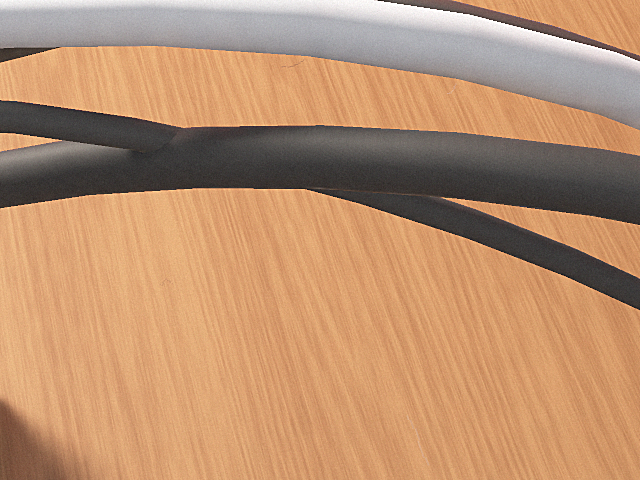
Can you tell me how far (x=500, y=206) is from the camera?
56.8 centimetres

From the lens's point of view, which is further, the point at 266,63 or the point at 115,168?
the point at 266,63

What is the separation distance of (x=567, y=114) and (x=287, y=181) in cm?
34.7

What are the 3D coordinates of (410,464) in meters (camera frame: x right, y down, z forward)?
(0.030, 0.073, 0.497)

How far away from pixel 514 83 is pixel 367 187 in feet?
0.109

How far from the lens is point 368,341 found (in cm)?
52.7

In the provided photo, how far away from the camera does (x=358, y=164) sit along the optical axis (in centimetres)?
26.3

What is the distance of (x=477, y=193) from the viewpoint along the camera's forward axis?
0.844 feet

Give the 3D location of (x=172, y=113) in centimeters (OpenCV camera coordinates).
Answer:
(-5.7, -4.9, 59.0)

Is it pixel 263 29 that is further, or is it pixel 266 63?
pixel 266 63

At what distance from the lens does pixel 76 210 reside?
557 mm

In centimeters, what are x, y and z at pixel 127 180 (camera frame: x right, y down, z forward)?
(-3.6, -1.1, 28.5)

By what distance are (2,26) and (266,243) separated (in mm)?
282

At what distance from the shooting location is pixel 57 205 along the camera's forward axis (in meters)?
0.558

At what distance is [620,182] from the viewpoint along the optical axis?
249 mm

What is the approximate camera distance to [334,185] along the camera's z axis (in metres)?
0.267

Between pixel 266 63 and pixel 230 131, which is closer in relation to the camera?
pixel 230 131

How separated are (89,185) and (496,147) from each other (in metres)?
0.082

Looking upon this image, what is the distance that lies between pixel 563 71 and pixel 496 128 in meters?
0.324

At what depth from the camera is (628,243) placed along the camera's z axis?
56.0 centimetres

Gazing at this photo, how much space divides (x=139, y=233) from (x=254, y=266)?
4.4 cm
